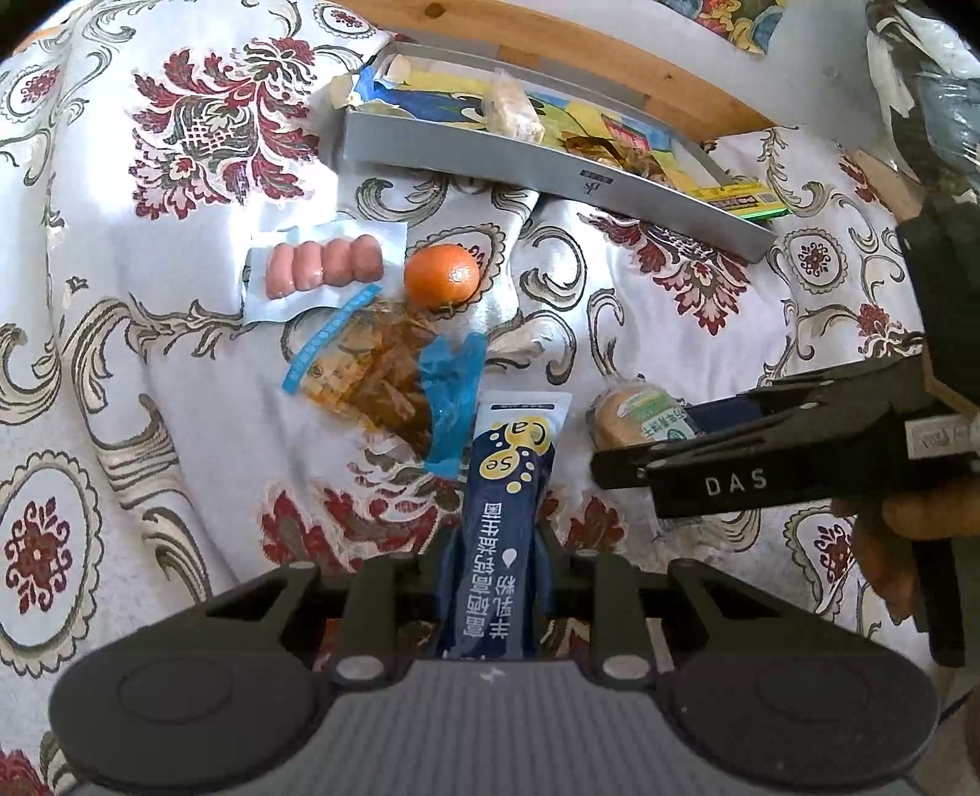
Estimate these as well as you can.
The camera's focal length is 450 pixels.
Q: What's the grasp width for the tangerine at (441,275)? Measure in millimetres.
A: 38 mm
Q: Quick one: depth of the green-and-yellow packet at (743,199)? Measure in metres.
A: 0.326 m
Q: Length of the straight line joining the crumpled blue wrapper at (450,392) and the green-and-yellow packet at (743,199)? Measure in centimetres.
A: 33.1 cm
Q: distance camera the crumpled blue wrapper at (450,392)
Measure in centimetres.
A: 20.3 cm
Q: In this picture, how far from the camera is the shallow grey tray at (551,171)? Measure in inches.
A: 10.4 in
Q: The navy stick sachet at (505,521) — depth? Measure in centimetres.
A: 14.6 cm
